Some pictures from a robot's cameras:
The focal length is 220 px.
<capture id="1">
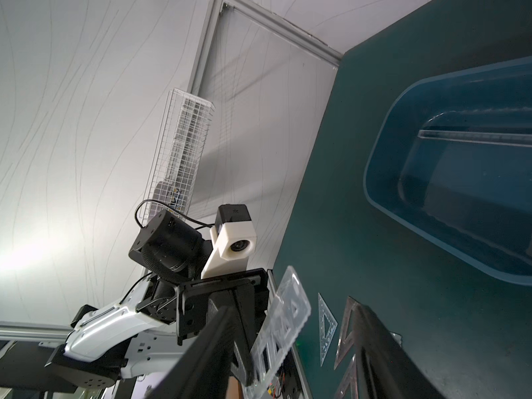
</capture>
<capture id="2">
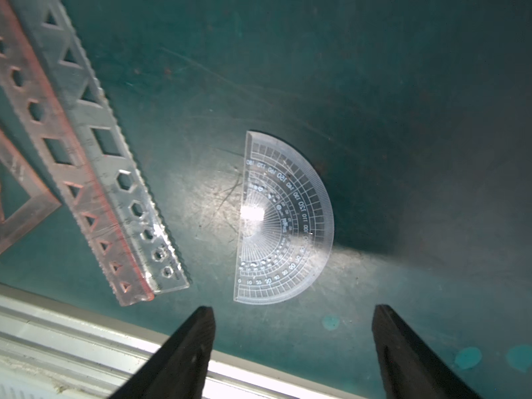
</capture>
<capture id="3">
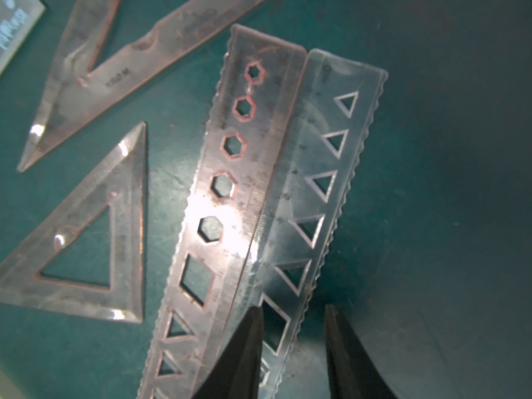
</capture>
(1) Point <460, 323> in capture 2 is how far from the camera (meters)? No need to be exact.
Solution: Around 0.13 meters.
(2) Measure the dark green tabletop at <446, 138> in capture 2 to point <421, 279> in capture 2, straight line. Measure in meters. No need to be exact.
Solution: I'd say 0.08 meters.
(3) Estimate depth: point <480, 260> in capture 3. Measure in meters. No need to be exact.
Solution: I'd estimate 0.09 meters.
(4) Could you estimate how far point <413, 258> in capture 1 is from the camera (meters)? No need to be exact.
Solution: The depth is 0.29 meters.
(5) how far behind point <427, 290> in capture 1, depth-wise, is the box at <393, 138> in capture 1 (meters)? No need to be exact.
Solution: Around 0.05 meters, I think.
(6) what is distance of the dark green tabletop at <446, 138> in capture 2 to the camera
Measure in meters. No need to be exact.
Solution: Depth: 0.11 meters.
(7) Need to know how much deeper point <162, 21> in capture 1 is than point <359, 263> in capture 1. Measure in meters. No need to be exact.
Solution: 0.21 meters, approximately.
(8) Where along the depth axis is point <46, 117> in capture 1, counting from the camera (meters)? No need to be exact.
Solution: I'd say 0.60 meters.
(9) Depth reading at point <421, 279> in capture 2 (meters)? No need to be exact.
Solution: 0.13 meters, roughly.
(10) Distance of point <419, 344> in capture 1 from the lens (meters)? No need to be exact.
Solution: 0.26 meters from the camera.
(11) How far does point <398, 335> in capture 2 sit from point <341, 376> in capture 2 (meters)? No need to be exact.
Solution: Estimated: 0.11 meters.
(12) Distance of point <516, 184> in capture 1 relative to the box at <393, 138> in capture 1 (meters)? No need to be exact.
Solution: That's roughly 0.15 meters.
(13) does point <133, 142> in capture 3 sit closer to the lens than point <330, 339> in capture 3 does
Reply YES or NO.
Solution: NO
